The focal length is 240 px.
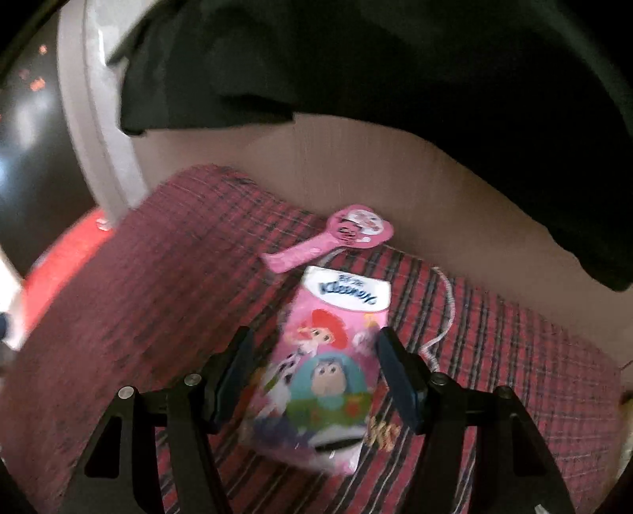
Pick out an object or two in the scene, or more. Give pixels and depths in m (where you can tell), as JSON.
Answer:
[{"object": "small golden scrap", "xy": [385, 432], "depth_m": 0.100}, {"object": "pink round-headed wrapper", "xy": [336, 237], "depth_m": 0.174}, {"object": "thin white string", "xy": [452, 309]}, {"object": "pink cartoon tissue pack", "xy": [325, 367], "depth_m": 0.107}, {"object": "red plaid cloth", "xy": [158, 300], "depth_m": 0.156}]

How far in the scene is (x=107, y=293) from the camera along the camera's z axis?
15.9 centimetres

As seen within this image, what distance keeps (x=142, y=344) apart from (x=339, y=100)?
8.41 inches

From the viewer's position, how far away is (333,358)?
0.109 m

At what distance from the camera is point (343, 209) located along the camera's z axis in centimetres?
19.4

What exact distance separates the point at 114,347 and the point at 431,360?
0.216 m

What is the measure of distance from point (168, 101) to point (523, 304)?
0.375m

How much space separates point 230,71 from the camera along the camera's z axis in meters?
0.136

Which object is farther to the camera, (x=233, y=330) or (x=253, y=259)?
(x=253, y=259)

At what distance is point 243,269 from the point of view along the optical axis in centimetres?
17.6

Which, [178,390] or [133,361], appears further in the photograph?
[133,361]

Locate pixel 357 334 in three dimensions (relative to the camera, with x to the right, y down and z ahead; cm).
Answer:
(2.1, 3.3, 11.6)

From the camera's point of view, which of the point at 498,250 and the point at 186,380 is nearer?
the point at 186,380

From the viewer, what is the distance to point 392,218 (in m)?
0.180

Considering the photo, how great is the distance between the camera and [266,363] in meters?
0.128

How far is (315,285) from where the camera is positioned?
0.134 m

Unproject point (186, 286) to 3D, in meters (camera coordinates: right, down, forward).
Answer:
(-0.097, 0.013, 0.166)

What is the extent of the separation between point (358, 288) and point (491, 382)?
10.6 centimetres
